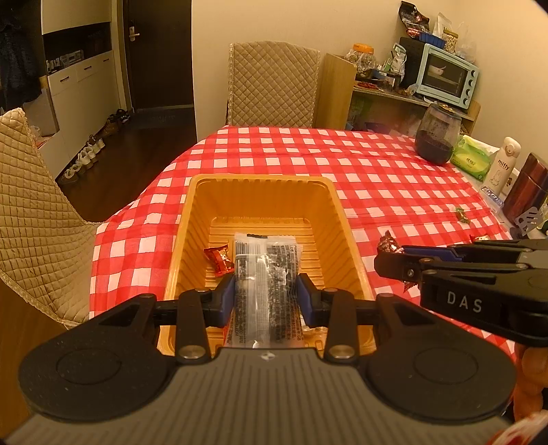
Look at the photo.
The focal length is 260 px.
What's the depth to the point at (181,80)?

Approximately 259.2 cm

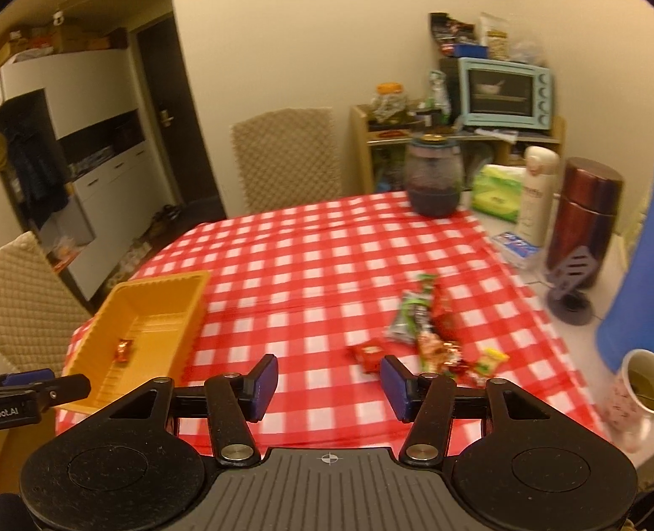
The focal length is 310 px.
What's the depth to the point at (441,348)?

Approximately 34.6 cm

